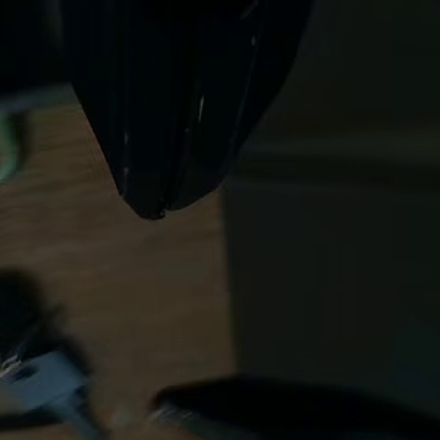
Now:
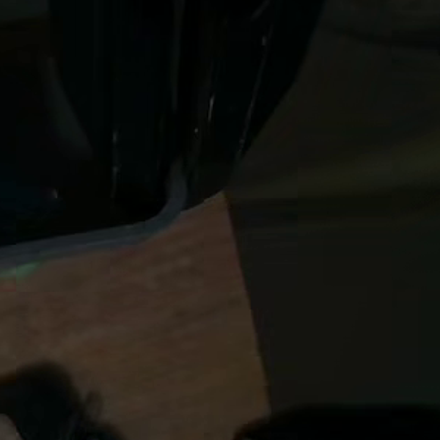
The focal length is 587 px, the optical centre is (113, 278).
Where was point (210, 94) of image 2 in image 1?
on the gripper
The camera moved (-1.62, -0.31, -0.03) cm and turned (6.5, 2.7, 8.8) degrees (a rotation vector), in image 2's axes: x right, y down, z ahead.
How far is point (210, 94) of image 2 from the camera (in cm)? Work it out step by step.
In image 1: it moves with the camera, so can't triangulate
Depth by eye: about 7.5 cm
